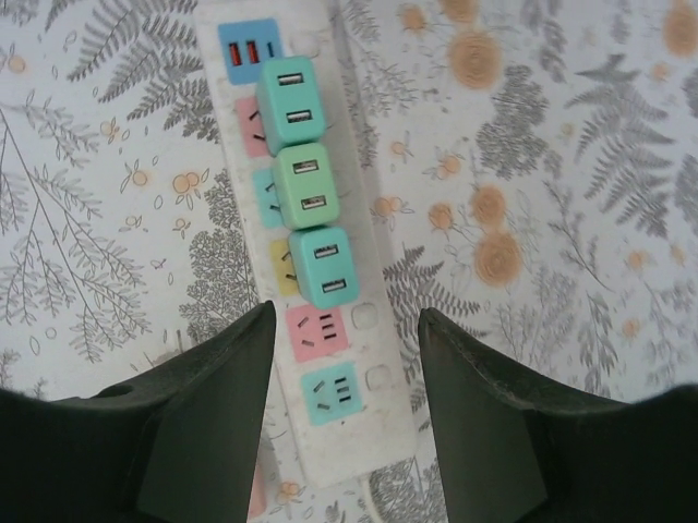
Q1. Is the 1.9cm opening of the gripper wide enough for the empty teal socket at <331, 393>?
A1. no

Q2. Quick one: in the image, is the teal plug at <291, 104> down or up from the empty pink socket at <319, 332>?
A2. up

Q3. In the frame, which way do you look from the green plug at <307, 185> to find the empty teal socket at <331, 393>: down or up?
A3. down

